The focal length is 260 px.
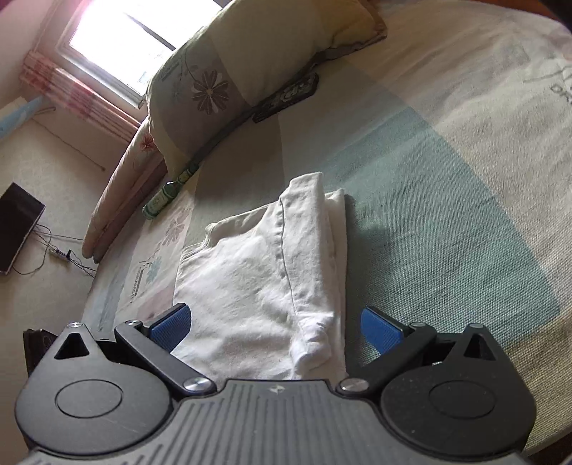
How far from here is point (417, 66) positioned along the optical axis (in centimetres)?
25.0

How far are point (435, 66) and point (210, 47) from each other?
497 millimetres

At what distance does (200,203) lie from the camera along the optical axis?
20.70 inches

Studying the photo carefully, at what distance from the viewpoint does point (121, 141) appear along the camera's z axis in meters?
2.411

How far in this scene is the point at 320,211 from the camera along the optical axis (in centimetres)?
21.5

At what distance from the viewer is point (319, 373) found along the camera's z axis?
0.158 m

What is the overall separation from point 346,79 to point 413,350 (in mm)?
424

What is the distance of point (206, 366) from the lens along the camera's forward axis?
24.7cm

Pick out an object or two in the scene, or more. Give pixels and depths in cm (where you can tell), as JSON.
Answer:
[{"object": "bright window", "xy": [118, 46]}, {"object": "dark flat screen", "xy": [18, 228]}, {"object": "bedspread", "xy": [429, 179], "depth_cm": 17.9}]

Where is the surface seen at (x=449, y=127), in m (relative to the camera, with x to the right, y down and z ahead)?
(0.153, -0.104, 0.182)

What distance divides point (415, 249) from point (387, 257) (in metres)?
0.022

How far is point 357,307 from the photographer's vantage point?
0.179 metres

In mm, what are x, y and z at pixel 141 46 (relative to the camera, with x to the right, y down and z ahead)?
(-1377, -2027, 1876)

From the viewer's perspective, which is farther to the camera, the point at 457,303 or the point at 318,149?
the point at 318,149

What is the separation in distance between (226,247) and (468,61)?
1.249 feet

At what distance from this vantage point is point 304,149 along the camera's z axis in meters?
0.339

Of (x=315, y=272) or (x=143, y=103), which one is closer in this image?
(x=315, y=272)
